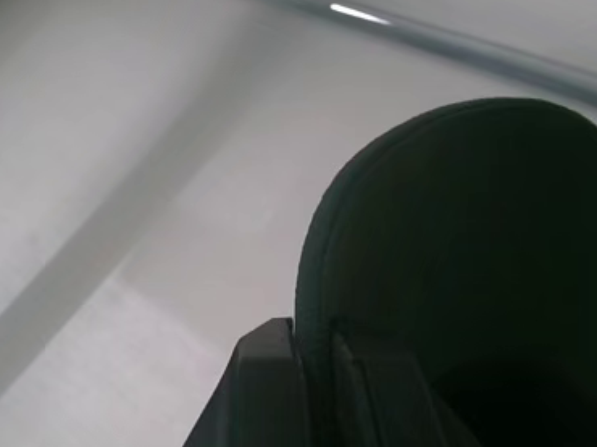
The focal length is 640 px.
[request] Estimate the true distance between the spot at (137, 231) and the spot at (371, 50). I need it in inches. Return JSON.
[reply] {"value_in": 16.2}
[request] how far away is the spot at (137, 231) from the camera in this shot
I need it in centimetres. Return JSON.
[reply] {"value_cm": 86.0}
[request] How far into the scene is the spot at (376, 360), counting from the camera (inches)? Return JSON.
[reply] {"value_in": 3.1}
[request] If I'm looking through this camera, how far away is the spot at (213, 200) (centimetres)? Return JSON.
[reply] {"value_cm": 85.9}
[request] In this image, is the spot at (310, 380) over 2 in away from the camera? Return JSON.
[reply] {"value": true}
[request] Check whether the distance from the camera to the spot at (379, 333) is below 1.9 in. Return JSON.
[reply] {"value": false}
